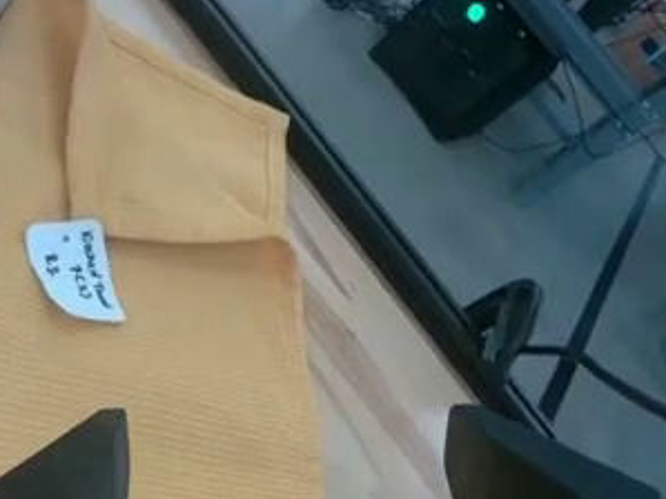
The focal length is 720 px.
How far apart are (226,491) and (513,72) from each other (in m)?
2.72

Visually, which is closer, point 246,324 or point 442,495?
point 246,324

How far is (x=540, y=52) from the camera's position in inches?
111.50

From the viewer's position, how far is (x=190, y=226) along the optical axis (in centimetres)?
34.4

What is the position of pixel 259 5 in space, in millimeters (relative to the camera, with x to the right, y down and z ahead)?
(-259, -827, 2526)

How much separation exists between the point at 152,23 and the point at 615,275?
10.757ft

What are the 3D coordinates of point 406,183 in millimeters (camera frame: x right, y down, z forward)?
(237, -217, 2544)

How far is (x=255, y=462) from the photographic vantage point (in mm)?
305

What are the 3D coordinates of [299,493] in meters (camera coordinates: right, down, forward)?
(-0.015, 0.107, 0.313)

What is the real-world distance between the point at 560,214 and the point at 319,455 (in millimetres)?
3206

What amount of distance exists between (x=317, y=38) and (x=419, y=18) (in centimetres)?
42.8

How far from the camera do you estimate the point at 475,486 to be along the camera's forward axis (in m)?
0.10

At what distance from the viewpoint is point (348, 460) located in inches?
14.39

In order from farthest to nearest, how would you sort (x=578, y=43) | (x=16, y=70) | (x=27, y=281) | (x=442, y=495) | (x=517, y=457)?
1. (x=578, y=43)
2. (x=442, y=495)
3. (x=16, y=70)
4. (x=27, y=281)
5. (x=517, y=457)

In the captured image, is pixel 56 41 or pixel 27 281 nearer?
pixel 27 281

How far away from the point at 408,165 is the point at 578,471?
257.8 cm

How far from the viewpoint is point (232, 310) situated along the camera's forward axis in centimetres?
34.7

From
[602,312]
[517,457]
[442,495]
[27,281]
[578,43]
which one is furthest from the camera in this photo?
[602,312]

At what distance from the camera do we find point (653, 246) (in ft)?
13.28

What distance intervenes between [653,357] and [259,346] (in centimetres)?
320.2

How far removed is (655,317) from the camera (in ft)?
11.48

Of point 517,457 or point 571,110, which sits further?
point 571,110

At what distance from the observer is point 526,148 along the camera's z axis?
11.113 feet
